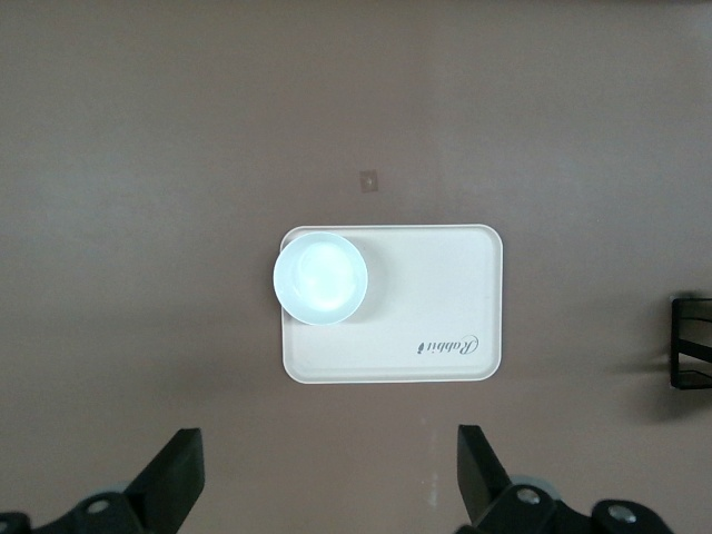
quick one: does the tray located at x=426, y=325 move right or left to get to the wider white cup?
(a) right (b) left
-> (b)
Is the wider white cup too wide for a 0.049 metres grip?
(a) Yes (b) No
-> (a)
